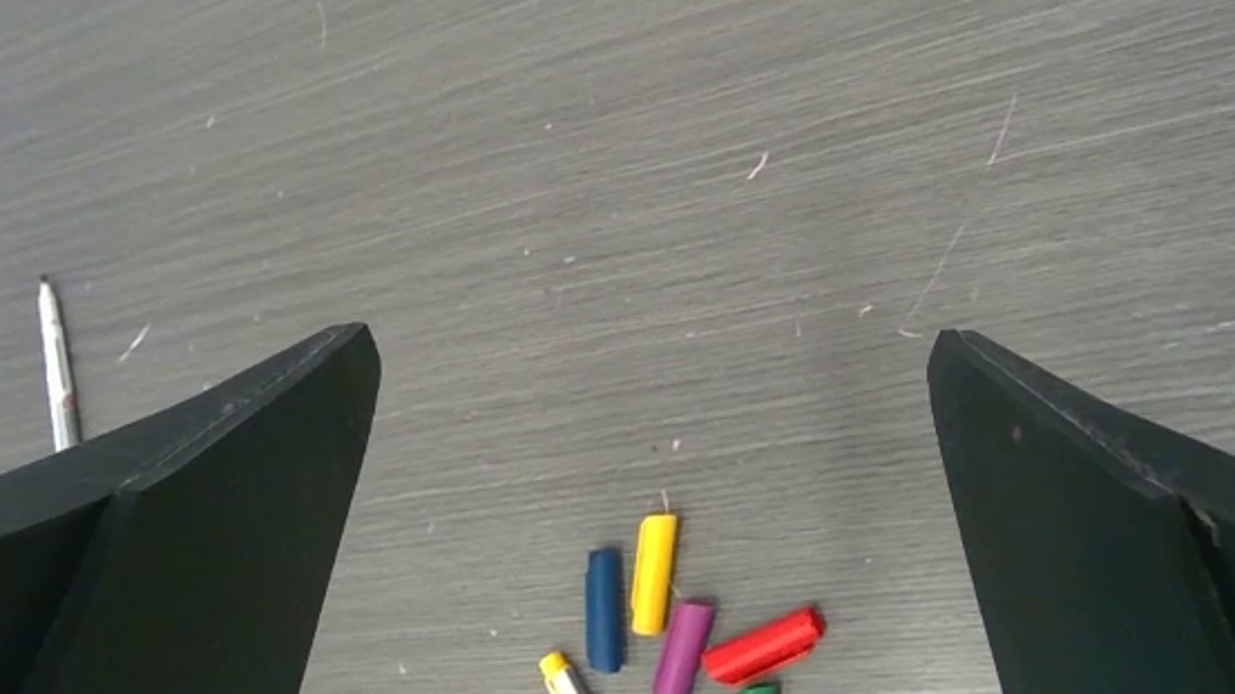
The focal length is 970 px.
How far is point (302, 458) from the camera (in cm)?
12.1
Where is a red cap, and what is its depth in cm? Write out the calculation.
Pixel: (778, 643)
Endpoints: (711, 673), (822, 625)
Apparent size = √((822 - 711)² + (673 - 625)²) = 121 px
Physical size ≈ 4.1 cm
Distance from the camera = focal length × physical size / apparent size = 970 × 4.1 / 121 = 32.9 cm
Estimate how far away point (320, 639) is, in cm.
40.2
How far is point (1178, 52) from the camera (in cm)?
32.9
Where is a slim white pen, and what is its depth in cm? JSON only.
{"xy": [61, 398], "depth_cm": 49.7}
